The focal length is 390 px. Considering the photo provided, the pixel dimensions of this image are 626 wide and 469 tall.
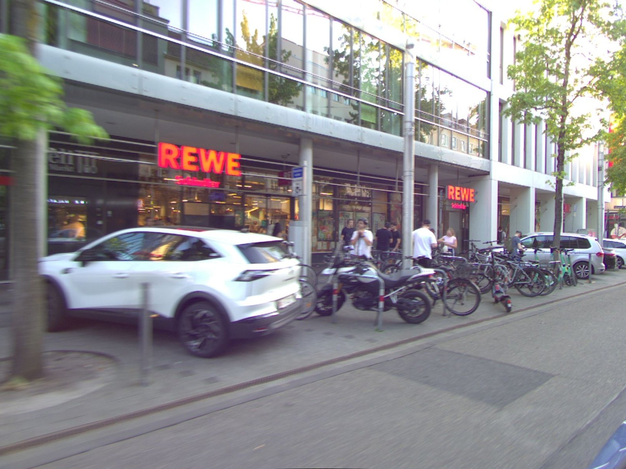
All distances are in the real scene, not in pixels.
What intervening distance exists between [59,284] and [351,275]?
14.5 feet

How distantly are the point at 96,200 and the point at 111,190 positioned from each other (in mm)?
480

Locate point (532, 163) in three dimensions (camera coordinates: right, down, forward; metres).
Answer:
(11.29, -3.50, 19.60)

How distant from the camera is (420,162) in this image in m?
15.4

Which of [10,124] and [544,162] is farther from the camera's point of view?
[544,162]

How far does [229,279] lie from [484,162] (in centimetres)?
1498

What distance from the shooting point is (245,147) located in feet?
40.9

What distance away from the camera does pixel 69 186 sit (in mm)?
10364

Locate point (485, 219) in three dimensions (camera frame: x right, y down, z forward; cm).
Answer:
(782, -65, 1733)

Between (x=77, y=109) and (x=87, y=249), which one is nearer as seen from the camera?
(x=77, y=109)

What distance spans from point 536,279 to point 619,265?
11117 millimetres

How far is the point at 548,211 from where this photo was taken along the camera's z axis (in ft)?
74.1

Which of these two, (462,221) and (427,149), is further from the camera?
(462,221)

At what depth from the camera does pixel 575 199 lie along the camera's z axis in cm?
2490

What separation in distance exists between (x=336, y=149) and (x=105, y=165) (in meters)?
6.83

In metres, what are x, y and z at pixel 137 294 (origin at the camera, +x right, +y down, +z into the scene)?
(-2.35, 0.78, 5.29)

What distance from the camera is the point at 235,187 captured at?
13.5 metres

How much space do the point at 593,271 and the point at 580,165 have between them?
12.9 metres

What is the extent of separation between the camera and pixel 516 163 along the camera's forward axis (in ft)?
61.4

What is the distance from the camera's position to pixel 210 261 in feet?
16.6

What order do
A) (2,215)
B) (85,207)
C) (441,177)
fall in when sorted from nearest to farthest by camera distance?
(2,215) < (85,207) < (441,177)

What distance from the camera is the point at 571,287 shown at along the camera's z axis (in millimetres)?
11547

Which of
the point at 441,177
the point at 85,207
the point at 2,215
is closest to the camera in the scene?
the point at 2,215
